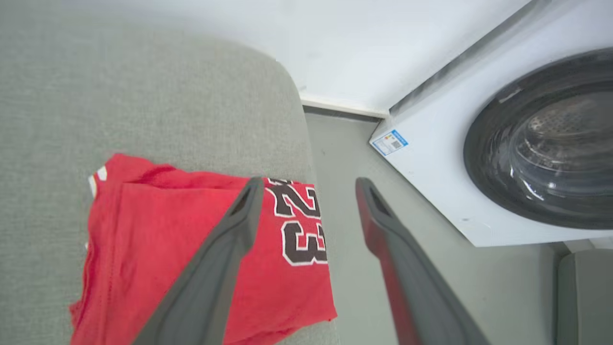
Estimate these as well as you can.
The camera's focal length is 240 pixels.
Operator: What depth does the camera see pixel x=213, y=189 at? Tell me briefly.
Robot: The depth of pixel x=213, y=189 is 20.7 cm.
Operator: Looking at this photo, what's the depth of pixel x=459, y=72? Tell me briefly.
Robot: Pixel x=459, y=72 has a depth from the camera of 52.7 cm.
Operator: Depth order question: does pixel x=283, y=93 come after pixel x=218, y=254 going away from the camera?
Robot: Yes
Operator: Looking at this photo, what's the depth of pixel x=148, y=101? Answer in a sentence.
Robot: The distance from the camera to pixel x=148, y=101 comes out to 23.0 cm.
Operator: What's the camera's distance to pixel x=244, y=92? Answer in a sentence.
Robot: Seen from the camera, pixel x=244, y=92 lies at a depth of 29.3 cm.
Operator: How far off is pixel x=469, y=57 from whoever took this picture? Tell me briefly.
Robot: The range from the camera to pixel x=469, y=57 is 52.5 cm.
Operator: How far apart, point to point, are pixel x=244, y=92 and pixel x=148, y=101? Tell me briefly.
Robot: As the crow flies, pixel x=244, y=92 to pixel x=148, y=101 is 10.6 cm.
